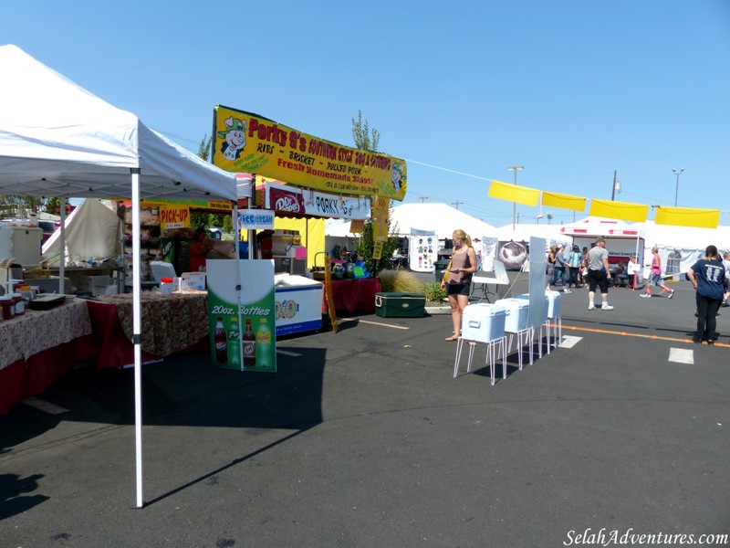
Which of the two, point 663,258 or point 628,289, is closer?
point 628,289

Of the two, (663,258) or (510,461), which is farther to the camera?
(663,258)

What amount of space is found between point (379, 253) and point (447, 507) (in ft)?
32.8

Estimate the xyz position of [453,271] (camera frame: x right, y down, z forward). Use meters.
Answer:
(1.42, -0.04, 8.27)

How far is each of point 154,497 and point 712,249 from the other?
9.59m

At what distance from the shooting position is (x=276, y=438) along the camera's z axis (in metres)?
4.30

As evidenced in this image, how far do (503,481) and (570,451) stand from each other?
0.91m

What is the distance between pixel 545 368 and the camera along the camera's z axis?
7.05m

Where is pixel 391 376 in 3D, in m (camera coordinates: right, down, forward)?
(0.33, 1.28, 6.37)

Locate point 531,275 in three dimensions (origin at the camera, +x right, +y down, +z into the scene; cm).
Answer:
(224, 2, 689)

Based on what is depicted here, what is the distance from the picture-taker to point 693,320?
12.5m

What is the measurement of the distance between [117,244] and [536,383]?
952 centimetres

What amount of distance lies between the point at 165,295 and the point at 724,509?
621 cm

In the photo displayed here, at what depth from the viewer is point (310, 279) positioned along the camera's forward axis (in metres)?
9.78

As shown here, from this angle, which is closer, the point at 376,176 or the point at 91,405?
the point at 91,405

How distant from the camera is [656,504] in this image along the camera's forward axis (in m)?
3.32

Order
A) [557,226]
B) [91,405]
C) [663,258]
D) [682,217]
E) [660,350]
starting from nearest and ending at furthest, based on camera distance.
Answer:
[91,405], [660,350], [682,217], [663,258], [557,226]

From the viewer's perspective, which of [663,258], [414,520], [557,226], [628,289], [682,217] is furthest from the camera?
[557,226]

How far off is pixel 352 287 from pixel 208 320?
14.9ft

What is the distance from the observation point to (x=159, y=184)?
5.71 meters

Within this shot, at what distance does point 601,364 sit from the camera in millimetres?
7348

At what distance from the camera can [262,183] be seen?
911 centimetres

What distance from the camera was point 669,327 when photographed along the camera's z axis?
1109 centimetres
